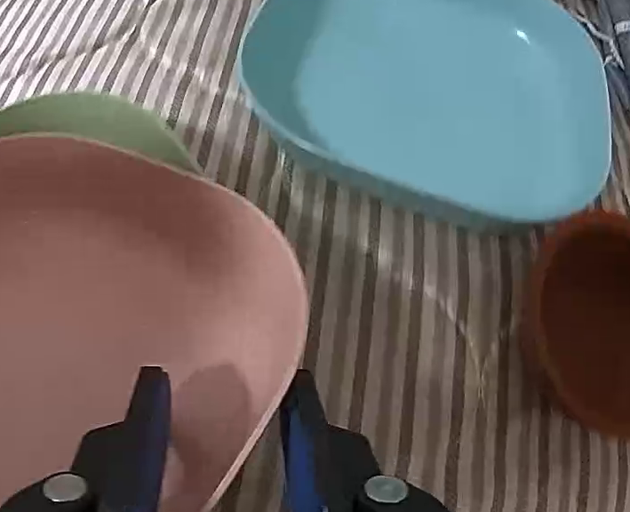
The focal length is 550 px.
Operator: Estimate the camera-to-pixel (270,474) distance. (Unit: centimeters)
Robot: 14.7 centimeters.
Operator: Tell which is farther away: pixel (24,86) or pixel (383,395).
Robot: Pixel (24,86).
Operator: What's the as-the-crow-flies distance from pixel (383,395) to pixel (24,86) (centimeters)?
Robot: 19.2 centimeters.
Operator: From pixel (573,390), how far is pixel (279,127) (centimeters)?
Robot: 12.2 centimeters.
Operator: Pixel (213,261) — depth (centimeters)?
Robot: 13.7 centimeters.
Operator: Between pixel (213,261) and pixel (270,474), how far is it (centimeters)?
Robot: 6.3 centimeters.
